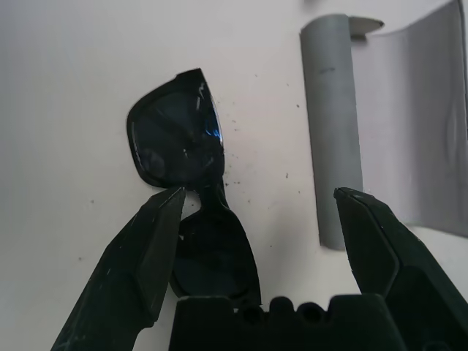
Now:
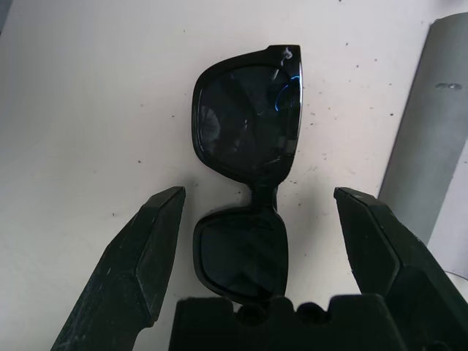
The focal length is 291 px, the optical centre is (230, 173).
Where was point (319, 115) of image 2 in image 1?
[239, 121]
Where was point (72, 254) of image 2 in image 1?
[48, 311]
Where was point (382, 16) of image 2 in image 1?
[260, 35]
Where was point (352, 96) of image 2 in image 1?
[260, 99]
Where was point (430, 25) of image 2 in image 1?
[299, 35]
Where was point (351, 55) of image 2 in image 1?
[247, 69]
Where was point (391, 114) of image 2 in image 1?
[297, 105]
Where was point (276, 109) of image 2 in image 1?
[198, 122]
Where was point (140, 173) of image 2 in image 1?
[97, 211]
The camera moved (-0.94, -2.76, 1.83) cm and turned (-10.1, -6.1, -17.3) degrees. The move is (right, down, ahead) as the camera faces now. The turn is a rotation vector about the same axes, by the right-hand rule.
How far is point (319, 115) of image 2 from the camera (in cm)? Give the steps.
Same point in image 1: (239, 121)
Lens distortion: small
With the camera's turn undone = (239, 121) rotated by (10.1, 6.1, 17.3) degrees = (295, 76)
Shift in y = 76 − 115 = -39 px
Pixels from centre = 76 − 173 = -97 px
Depth = (focal length × move down − pixels from centre × move ahead) ÷ shift = (291 × (-2.76) − (-97) × 1.83) ÷ (-39) = (-803.16 − (-177.51)) ÷ (-39) = -625.65 ÷ (-39) = 16.0 cm
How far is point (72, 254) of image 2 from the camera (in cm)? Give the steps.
Same point in image 1: (48, 311)
Lens distortion: small
With the camera's turn undone = (48, 311) rotated by (10.1, 6.1, 17.3) degrees = (74, 199)
Shift in y = 199 − 254 = -55 px
Pixels from centre = 199 − 173 = 26 px
Depth = (focal length × move down − pixels from centre × move ahead) ÷ shift = (291 × (-2.76) − 26 × 1.83) ÷ (-55) = (-803.16 − 47.58) ÷ (-55) = -850.74 ÷ (-55) = 15.5 cm
